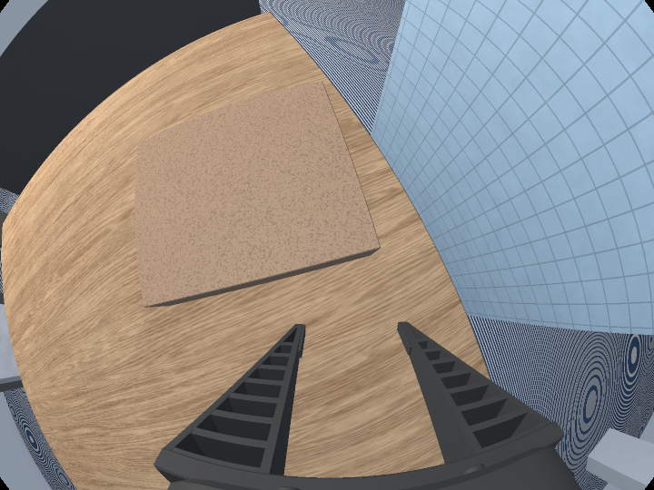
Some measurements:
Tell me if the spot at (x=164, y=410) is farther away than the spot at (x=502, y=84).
No.

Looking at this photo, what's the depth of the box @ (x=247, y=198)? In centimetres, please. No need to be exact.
About 21cm.

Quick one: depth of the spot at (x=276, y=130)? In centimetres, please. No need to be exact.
About 22cm.

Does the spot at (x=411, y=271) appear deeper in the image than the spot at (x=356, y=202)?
Yes.

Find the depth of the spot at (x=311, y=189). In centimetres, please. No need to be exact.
About 21cm.

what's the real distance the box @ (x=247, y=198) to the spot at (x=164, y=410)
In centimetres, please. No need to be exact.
About 28cm.

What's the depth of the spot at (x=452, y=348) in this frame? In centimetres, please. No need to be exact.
About 23cm.

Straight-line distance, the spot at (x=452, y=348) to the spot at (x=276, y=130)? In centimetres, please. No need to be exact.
About 29cm.

